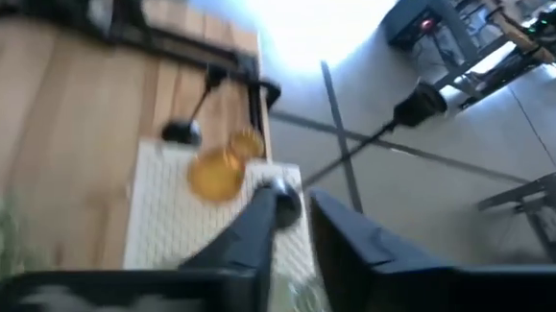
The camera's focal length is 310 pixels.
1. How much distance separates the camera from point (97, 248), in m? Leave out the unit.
0.401
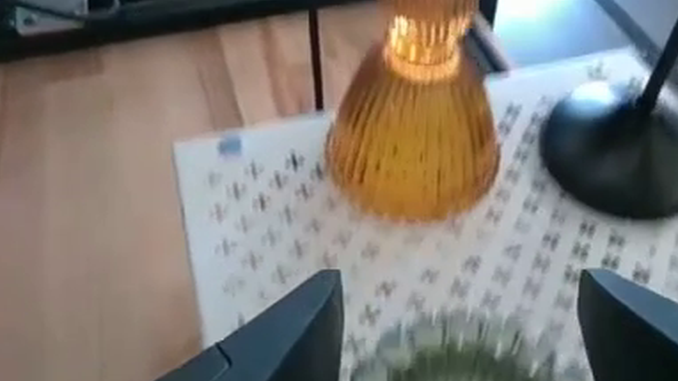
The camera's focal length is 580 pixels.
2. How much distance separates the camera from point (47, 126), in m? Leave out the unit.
0.453
